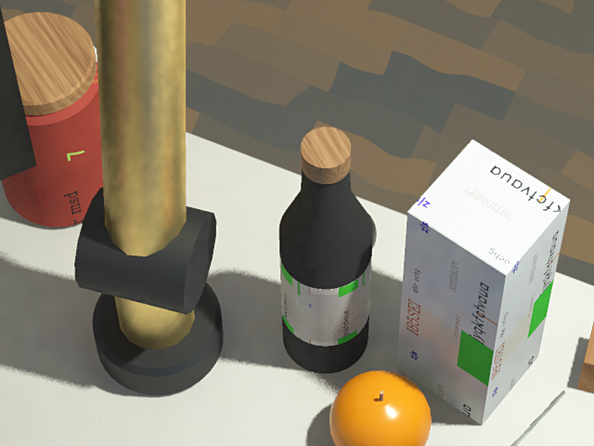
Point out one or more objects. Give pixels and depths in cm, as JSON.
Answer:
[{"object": "box", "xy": [478, 280], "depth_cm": 113.3}, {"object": "jar", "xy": [56, 118], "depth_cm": 125.2}]

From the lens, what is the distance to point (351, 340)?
1.269 meters

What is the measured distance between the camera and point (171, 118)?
3.605 ft

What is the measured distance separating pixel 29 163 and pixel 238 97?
122.8cm

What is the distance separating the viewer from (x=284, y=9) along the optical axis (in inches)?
99.31

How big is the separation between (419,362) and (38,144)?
29.7 centimetres

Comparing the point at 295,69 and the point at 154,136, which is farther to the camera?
the point at 295,69

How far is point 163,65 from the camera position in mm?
1064

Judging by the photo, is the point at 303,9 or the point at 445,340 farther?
the point at 303,9

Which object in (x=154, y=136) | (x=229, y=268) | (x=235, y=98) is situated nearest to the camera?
(x=154, y=136)

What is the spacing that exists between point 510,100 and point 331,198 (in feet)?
4.367

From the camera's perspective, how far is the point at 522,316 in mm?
1197

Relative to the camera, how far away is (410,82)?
96.66 inches

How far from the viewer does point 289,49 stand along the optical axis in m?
2.486

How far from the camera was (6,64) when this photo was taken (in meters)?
1.138

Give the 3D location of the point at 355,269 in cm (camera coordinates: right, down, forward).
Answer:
(3.7, 3.0, 119.3)

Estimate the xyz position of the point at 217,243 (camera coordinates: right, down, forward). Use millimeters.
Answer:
(-57, 15, 1355)

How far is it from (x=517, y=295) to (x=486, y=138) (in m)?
1.262
